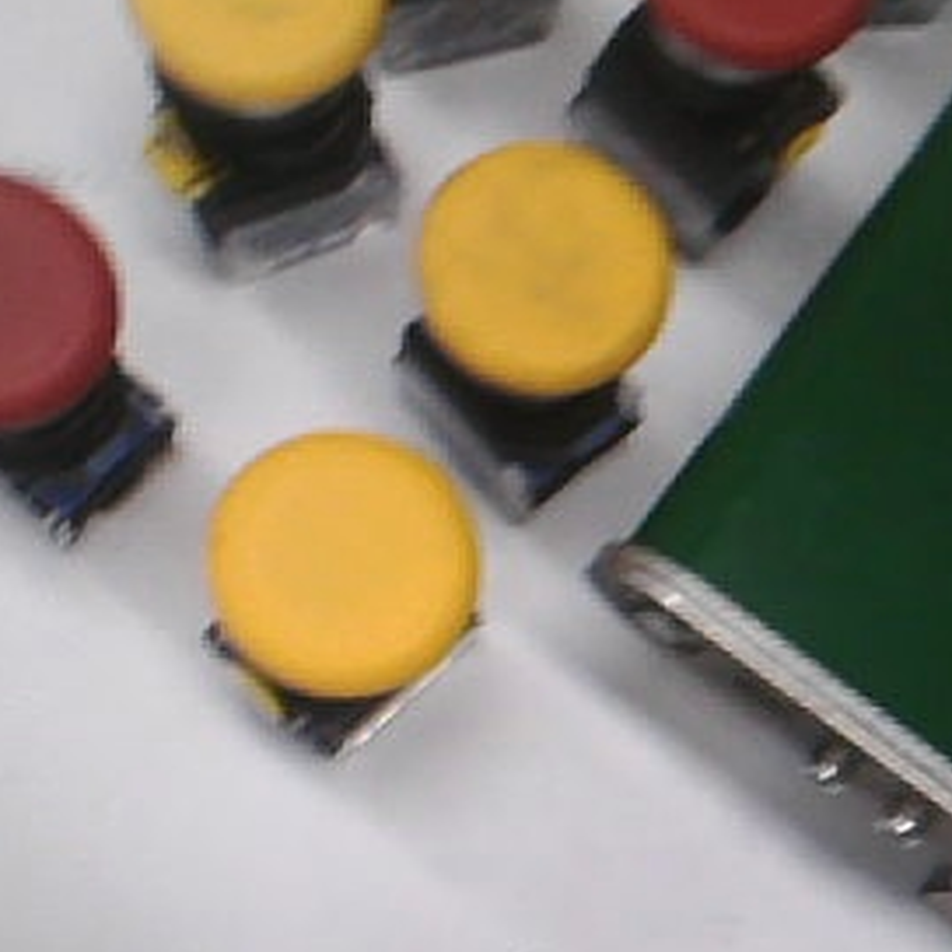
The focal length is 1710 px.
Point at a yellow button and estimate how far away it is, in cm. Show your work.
Pixel: (547, 271)
Opposite edges: (421, 271), (673, 271)
Apparent size = 673 - 421 = 252 px
Real size ≈ 3.7 cm
Depth = focal length × real size / apparent size = 1710 × 3.7 / 252 = 25.1 cm
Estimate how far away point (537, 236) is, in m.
0.250
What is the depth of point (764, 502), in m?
0.252
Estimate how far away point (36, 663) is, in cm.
30.4
